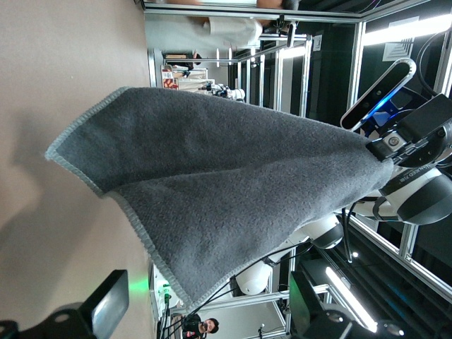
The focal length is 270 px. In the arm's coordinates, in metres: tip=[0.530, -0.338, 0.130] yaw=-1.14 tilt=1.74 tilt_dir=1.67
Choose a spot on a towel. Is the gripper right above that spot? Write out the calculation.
Towel: at (219, 191)
Where the gripper would land: (211, 276)
Gap right in the picture ≈ -0.027 m (measured parallel to the ground, though from here the point appears right of the landing spot)
Gap up in the picture ≈ -0.043 m (measured parallel to the ground, though from here the point appears above the landing spot)
Picture right, in the arm's axes = (cos(yaw), sin(yaw)) = (cos(-1.14), sin(-1.14)) = (0.418, -0.909)
Picture up, in the arm's axes = (-sin(yaw), cos(yaw)) = (0.909, 0.418)
Move = gap right × picture right + gap up × picture up = -0.027 × (0.418, -0.909) + (-0.043) × (0.909, 0.418) = (-0.050, 0.007) m
New position = tip + move = (0.530, -0.338) + (-0.050, 0.007) = (0.480, -0.331) m
Distance to move = √((-0.050)² + 0.007²) = 0.050 m
Lined up (within 0.02 m)? 0.050 ≥ 0.02, so no
